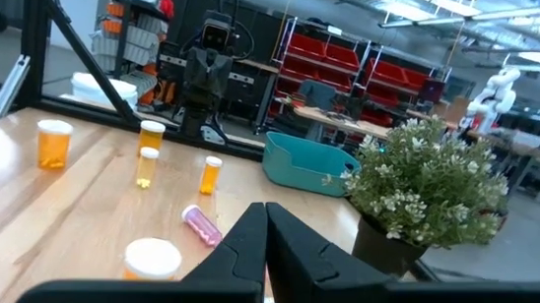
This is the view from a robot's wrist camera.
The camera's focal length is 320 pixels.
If a crop mistakenly cut the white cap at x=153, y=261 out of the photo, which half was kept, right or left?
=> Right
If the camera wanted to lean toward the plant, which way would it lean, left or right?
=> Right
Which direction, right or left as seen by the camera, moves the white cap at x=153, y=261 horizontally farther from the plant?
=> Left
Measuring in pixels up from the bottom edge of the photo, is the plant at a greater height than the white cap at x=153, y=261?
=> Yes
If the two objects were slid sideways until they lined up along the camera's line of sight, which would block the other from view, the pinkish bottle at x=192, y=215 or the white cap at x=153, y=261?
=> The white cap
With depth measured from the camera, does `depth(the white cap at x=153, y=261) > depth(the pinkish bottle at x=192, y=215)` hold?
=> No
